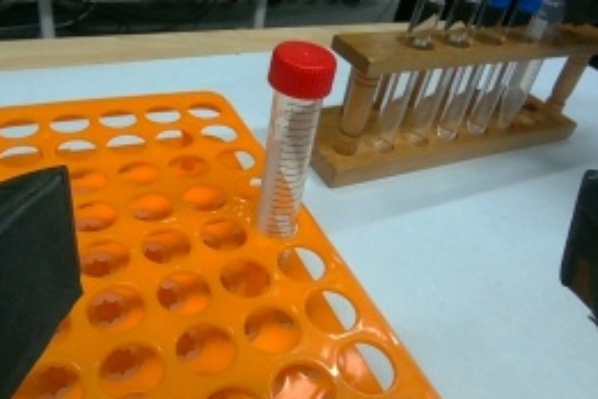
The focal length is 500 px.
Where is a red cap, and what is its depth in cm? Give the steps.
Position in the image: (303, 63)
Opposite edges: (270, 64), (333, 76)
Size in pixels = √((333 - 270)² + (76 - 64)²) = 64 px
Actual size ≈ 2.1 cm
Depth = focal length × actual size / size in pixels = 500 × 2.1 / 64 = 16.4 cm
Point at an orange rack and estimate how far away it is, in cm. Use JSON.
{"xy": [227, 345], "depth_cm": 15.6}
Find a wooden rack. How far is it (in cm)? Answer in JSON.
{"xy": [379, 53], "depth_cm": 26.6}
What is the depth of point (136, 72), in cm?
38.8
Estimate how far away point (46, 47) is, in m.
0.44
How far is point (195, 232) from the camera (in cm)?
19.1
